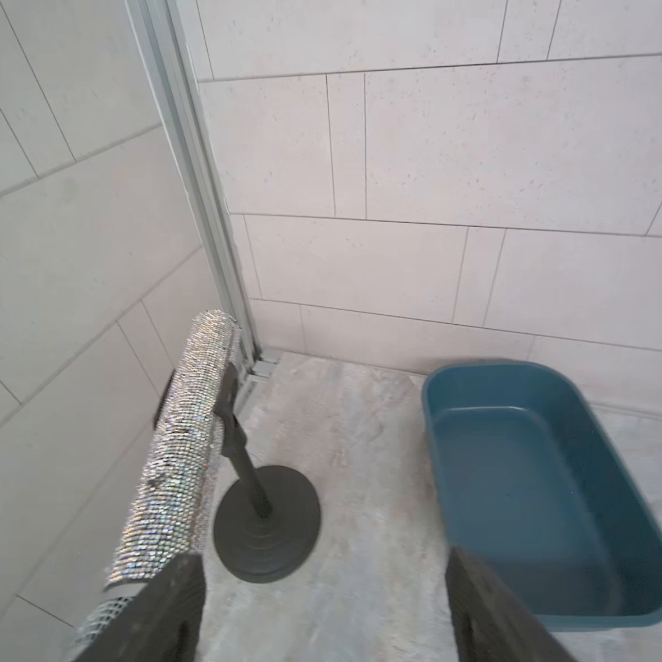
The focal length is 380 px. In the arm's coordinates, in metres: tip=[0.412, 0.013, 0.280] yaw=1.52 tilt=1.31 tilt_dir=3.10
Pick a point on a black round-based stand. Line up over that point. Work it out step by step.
Black round-based stand: at (266, 531)
Going straight down, the gripper lands: below the picture
Gap right in the picture: about -0.077 m
Gap up in the picture: about 0.126 m
Picture right, in the arm's axes = (cos(yaw), sin(yaw)) = (cos(1.52), sin(1.52)) = (0.051, 0.999)
Picture up, in the arm's axes = (-sin(yaw), cos(yaw)) = (-0.999, 0.051)
Move = gap right * picture right + gap up * picture up = -0.077 * (0.051, 0.999) + 0.126 * (-0.999, 0.051) = (-0.130, -0.070) m
Target = tip + move = (0.412, 0.013) + (-0.130, -0.070) = (0.282, -0.057) m
Length of the move = sqrt((-0.130)^2 + (-0.070)^2) = 0.148 m
Lined up to begin with (within 0.02 m)? 0.148 >= 0.02, so no
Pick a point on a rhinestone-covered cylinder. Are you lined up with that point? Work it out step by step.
Rhinestone-covered cylinder: at (179, 455)
Going straight down, the gripper lands: below the picture
Gap right in the picture: about -0.078 m
Gap up in the picture: about 0.072 m
Picture right, in the arm's axes = (cos(yaw), sin(yaw)) = (cos(1.52), sin(1.52)) = (0.051, 0.999)
Picture up, in the arm's axes = (-sin(yaw), cos(yaw)) = (-0.999, 0.051)
Move = gap right * picture right + gap up * picture up = -0.078 * (0.051, 0.999) + 0.072 * (-0.999, 0.051) = (-0.076, -0.074) m
Target = tip + move = (0.412, 0.013) + (-0.076, -0.074) = (0.336, -0.061) m
Length of the move = sqrt((-0.076)^2 + (-0.074)^2) = 0.106 m
Lined up (within 0.02 m)? 0.106 >= 0.02, so no
